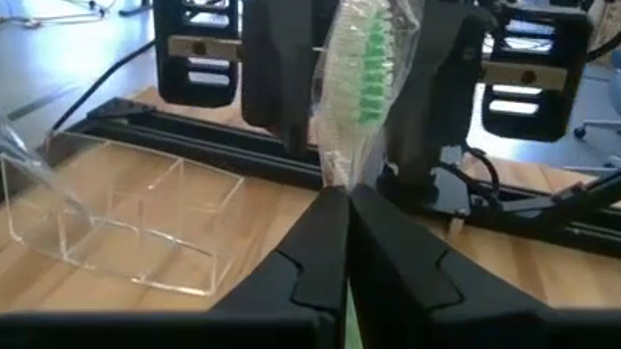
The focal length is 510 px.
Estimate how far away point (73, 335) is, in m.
0.035
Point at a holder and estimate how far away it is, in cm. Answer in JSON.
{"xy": [153, 232], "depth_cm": 44.2}
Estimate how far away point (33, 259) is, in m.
0.399
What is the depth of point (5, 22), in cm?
363.4
